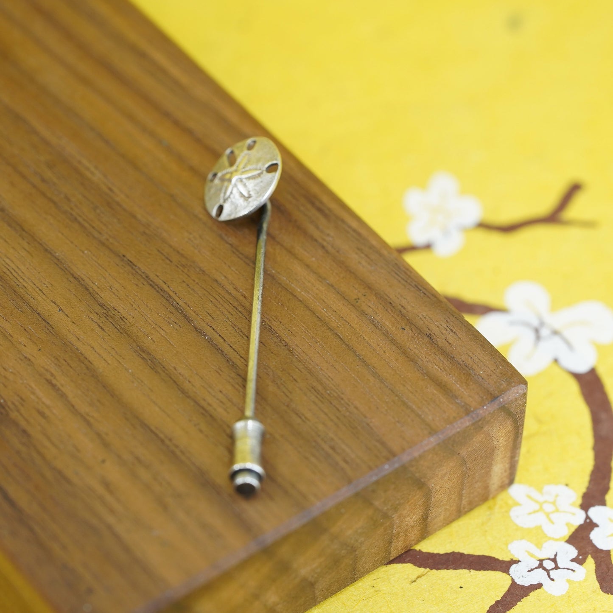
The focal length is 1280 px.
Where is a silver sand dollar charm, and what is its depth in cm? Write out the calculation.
Position in the image: (233, 202)
Opposite edges: (246, 141), (250, 494)
Apparent size = √((250 - 246)² + (494 - 141)²) = 353 px
Physical size ≈ 5.4 cm
Distance = focal length × physical size / apparent size = 1280 × 5.4 / 353 = 19.6 cm
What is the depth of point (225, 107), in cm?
21.8
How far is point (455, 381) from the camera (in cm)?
18.1
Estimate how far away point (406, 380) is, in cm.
18.1
